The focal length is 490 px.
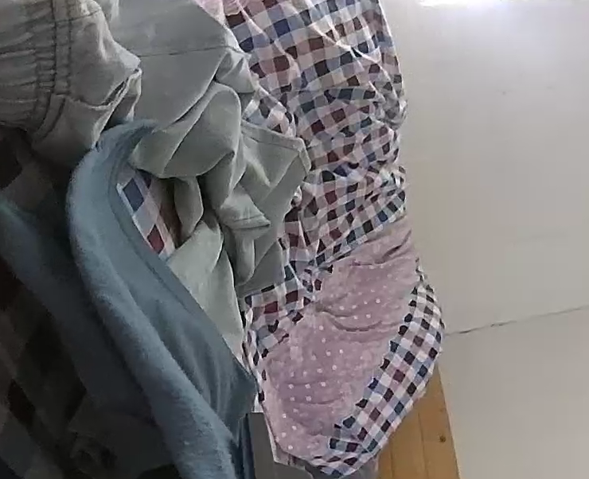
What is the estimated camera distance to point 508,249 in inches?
61.65

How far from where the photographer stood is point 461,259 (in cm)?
159.2

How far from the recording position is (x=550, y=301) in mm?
1684

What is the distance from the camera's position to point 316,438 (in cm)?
88.8

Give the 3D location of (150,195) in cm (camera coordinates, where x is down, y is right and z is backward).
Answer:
(-4.4, -13.4, -45.0)

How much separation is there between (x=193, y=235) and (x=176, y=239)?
19 mm

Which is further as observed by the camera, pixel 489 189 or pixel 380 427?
pixel 489 189

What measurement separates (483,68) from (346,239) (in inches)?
26.85

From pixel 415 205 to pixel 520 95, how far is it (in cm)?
47.6

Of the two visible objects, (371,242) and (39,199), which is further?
(371,242)

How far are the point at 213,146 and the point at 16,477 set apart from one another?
342mm

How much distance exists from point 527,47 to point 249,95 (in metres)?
1.060

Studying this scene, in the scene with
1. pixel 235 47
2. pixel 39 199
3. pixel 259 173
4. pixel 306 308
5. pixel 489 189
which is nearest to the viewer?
pixel 39 199

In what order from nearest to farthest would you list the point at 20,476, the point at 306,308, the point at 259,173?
1. the point at 20,476
2. the point at 259,173
3. the point at 306,308

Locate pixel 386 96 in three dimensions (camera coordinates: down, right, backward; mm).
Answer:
(-290, 191, -956)

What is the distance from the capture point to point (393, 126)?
1069 mm

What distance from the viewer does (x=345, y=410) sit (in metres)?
0.902

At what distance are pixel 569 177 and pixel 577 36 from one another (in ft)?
1.500

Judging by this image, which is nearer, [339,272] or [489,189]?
[339,272]

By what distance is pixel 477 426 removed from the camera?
4.657ft

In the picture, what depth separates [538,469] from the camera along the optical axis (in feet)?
4.043

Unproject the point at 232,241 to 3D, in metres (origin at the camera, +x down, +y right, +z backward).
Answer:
(0.002, -0.075, -0.590)

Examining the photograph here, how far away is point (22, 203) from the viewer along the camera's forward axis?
0.848 feet
